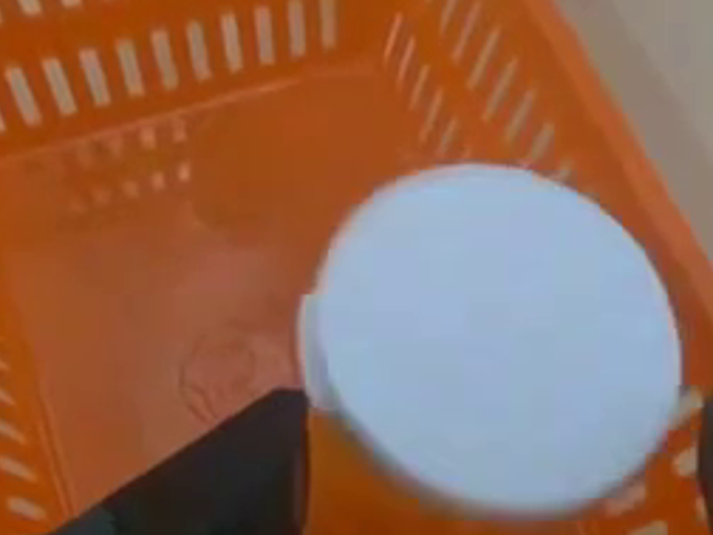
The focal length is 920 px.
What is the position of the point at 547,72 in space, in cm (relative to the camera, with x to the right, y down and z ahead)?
(3.2, -3.2, 15.1)

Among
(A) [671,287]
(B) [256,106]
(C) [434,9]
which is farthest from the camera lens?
(B) [256,106]

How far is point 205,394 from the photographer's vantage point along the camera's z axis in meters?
0.17

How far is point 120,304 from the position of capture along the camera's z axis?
0.18 metres

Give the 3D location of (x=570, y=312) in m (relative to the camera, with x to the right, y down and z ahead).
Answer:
(0.021, 0.005, 0.090)

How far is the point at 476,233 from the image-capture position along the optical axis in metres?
0.10

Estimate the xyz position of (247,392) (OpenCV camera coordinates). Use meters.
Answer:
(-0.020, 0.023, 0.174)

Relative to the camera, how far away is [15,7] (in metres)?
0.17

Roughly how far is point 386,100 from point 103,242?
0.217 ft

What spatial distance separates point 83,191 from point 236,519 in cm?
12.4

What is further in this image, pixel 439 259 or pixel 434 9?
pixel 434 9

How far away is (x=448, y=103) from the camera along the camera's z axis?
0.18 m

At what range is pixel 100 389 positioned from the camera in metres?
0.17

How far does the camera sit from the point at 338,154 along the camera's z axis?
19.7 centimetres

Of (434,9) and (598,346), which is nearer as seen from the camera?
(598,346)

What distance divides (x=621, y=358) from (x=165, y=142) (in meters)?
0.13

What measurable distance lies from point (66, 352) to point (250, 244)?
0.04 m

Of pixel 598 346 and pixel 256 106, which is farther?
pixel 256 106

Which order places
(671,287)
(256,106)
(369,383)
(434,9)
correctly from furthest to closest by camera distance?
(256,106) → (434,9) → (671,287) → (369,383)

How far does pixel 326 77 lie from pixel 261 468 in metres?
0.13

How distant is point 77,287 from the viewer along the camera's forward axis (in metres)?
0.18

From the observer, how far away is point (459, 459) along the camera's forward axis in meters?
0.08
